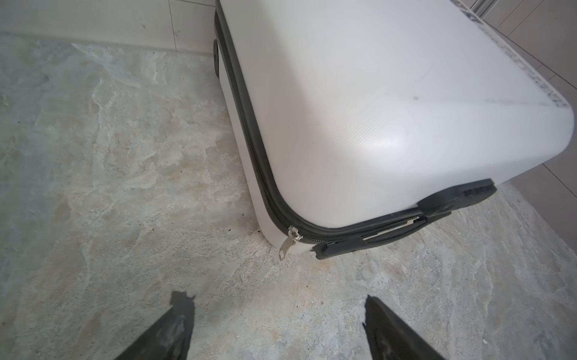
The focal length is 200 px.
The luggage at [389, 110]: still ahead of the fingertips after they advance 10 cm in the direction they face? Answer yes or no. no
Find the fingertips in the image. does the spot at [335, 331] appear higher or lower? lower
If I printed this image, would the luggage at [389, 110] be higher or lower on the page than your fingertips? higher
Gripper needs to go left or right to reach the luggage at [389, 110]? right
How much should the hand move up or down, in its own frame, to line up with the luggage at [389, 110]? 7.5 cm up
